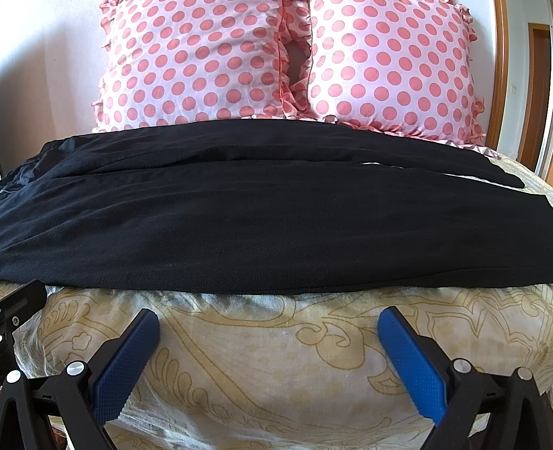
From the camera, how far is the spot at pixel (157,256)? (in m)

roughly 0.143 m

Which is farther out, the spot at pixel (50,219) or the spot at pixel (180,404)?

the spot at pixel (50,219)

Work out how far the spot at pixel (156,217) is from the camera's viewpoint. (in m)

roughly 0.178 m

closer one? the spot at pixel (210,369) / the spot at pixel (457,240)

the spot at pixel (210,369)

